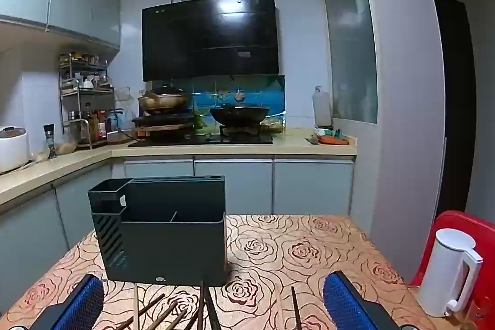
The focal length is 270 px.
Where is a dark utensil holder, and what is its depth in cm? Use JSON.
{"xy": [160, 231], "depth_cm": 39.9}
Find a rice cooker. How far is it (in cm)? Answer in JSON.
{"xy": [2, 149], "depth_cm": 91.2}
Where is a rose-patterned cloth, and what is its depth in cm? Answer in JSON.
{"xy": [273, 253], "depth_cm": 51.3}
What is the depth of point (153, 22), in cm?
145.1
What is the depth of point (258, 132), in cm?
148.0
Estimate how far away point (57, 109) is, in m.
1.356
